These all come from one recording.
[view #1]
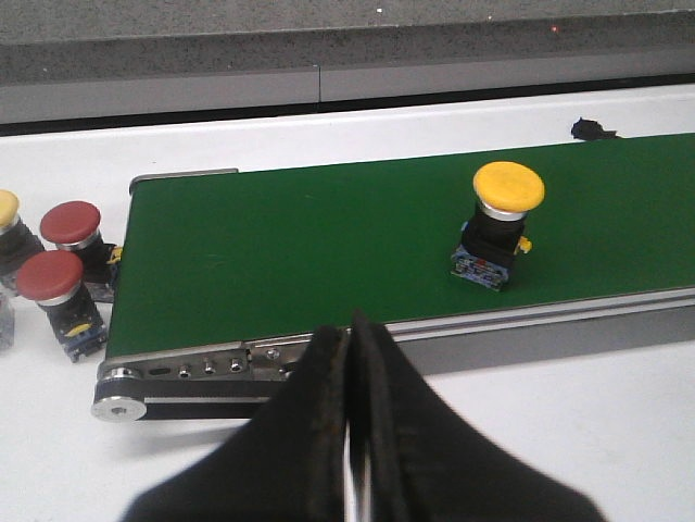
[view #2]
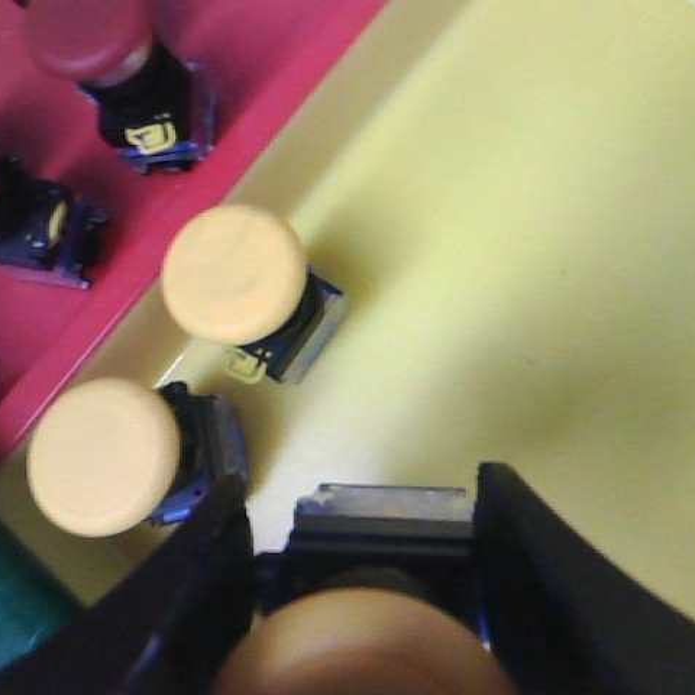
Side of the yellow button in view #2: left.
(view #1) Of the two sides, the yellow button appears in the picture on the right.
